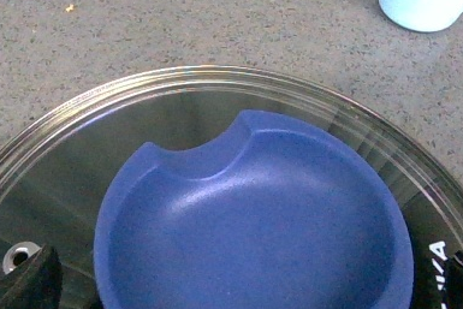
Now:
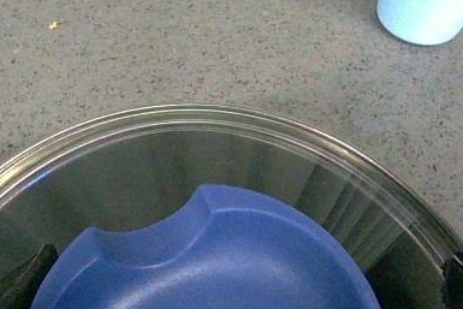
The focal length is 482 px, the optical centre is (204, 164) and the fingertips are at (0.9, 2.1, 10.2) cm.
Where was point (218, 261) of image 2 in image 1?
[260, 174]
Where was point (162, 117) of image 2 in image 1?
[187, 78]
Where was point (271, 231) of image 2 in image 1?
[306, 150]
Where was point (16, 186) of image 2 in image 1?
[46, 143]
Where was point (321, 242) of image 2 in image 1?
[350, 160]
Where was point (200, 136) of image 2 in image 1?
[218, 95]
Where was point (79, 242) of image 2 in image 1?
[136, 154]
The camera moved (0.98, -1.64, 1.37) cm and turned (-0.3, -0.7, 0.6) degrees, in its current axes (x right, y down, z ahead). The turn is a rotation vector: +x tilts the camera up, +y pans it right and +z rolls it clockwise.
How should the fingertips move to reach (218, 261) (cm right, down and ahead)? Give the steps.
Same point in image 1: (260, 174)
Lens distortion: small
Corrected for the turn = (260, 174) rotated by (0.3, 0.7, -0.6) degrees = (266, 171)
Parallax in y = 171 - 261 = -90 px
Pixels from centre = 171 - 164 = 7 px
Depth = (focal length * move down - pixels from centre * move ahead) / parallax = (482 * (-1.64) - 7 * 1.37) / (-90) = (-790.48 - 9.59) / (-90) = -800.07 / (-90) = 8.9 cm
Right of the camera = (x - centre x) * depth / focal length = (218 - 204) * 8.9 / 482 = 0.3 cm
Down from the camera = (y - centre y) * depth / focal length = (261 - 164) * 8.9 / 482 = 1.8 cm
Offset = (right, down, depth) - fingertips = (0.3, 1.8, 8.9) - (0.9, 2.1, 10.2) = (-0.6, -0.3, -1.3) cm
Is that point where the fingertips would close? yes
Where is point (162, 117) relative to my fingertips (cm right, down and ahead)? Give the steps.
Same point in image 1: (187, 78)
Lens distortion: small
Corrected for the turn = (187, 78) rotated by (0.3, 0.7, -0.6) degrees = (192, 76)
Parallax in y = 76 - 117 = -41 px
Pixels from centre = 76 - 164 = -88 px
Depth = (focal length * move down - pixels from centre * move ahead) / parallax = (482 * (-1.64) - (-88) * 1.37) / (-41) = (-790.48 - (-120.56)) / (-41) = -669.92 / (-41) = 16.3 cm
Right of the camera = (x - centre x) * depth / focal length = (162 - 204) * 16.3 / 482 = -1.4 cm
Down from the camera = (y - centre y) * depth / focal length = (117 - 164) * 16.3 / 482 = -1.6 cm
Offset = (right, down, depth) - fingertips = (-1.4, -1.6, 16.3) - (0.9, 2.1, 10.2) = (-2.3, -3.7, 6.1) cm
Is that point where the fingertips would close? no
